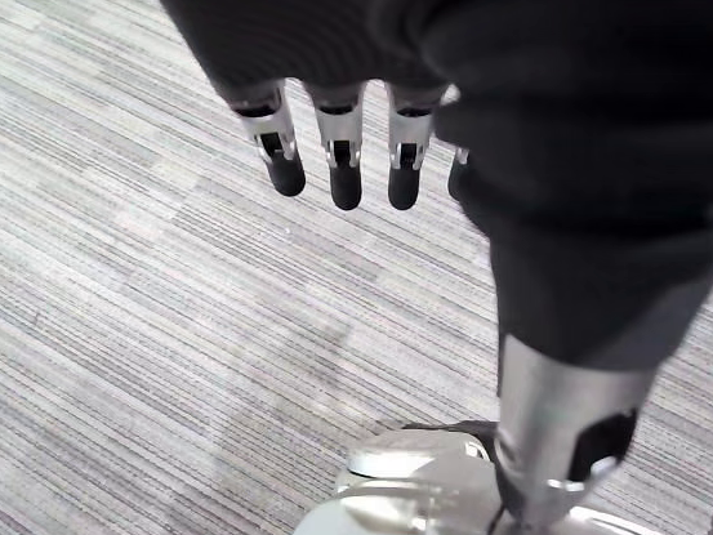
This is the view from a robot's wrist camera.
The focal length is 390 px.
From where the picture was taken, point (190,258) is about 64.1 cm away.
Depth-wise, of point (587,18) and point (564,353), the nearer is point (587,18).
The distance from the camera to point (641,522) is 47.0 cm.
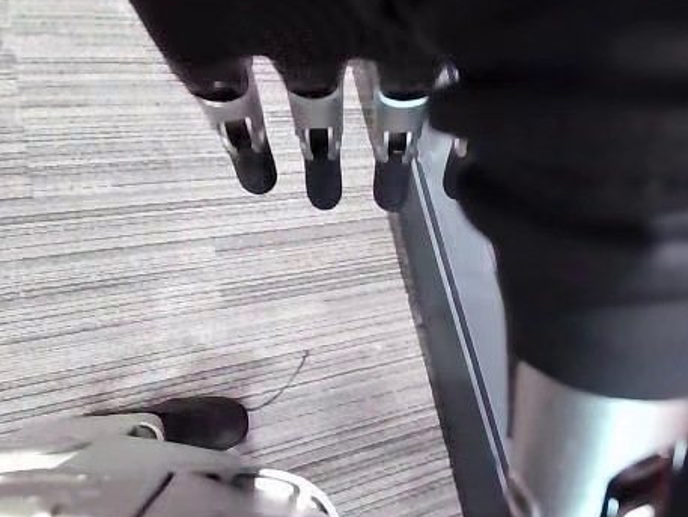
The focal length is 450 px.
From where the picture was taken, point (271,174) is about 17.4 cm away.
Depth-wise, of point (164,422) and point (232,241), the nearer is point (164,422).
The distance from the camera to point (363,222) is 66.8 cm.
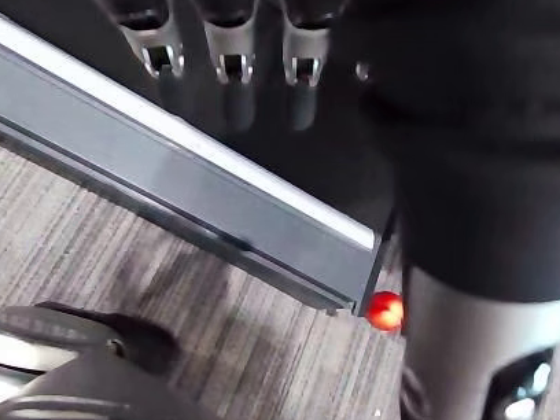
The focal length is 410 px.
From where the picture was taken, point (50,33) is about 45.2 cm away.
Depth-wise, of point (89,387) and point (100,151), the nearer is point (89,387).
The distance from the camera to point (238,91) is 17.5 cm.
